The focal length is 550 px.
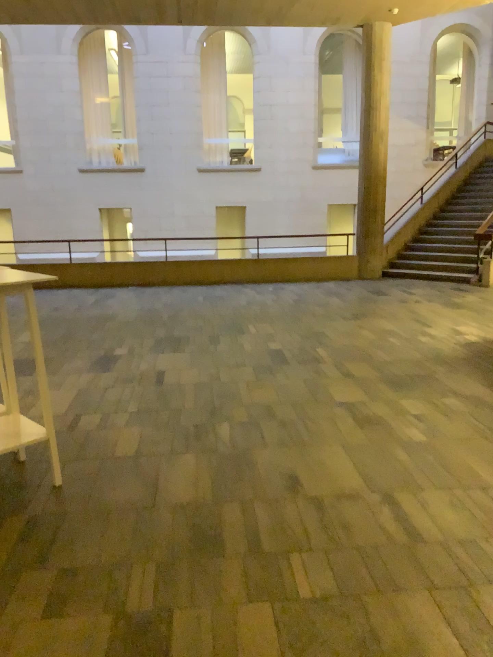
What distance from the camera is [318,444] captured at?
11.6 ft

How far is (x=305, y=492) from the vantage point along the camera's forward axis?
2.96 m

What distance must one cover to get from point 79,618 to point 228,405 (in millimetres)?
2255

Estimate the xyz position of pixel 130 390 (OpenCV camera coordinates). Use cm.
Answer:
(-95, 57, 455)

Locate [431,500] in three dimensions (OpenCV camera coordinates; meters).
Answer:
(0.97, 0.93, 2.86)

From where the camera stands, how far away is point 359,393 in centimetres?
443

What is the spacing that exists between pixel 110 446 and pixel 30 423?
560 mm

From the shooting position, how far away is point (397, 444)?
139 inches

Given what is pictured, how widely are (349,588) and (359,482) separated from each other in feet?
2.87

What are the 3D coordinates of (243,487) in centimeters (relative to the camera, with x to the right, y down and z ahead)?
(-1, 92, 302)

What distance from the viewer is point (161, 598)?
218 centimetres

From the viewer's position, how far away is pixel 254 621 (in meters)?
2.06

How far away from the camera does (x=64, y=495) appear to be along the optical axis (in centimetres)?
295

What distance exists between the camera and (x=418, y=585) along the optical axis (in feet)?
7.32

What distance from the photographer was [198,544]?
2.53 meters

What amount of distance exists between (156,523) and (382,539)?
3.54 ft

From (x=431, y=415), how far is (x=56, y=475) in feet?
8.42
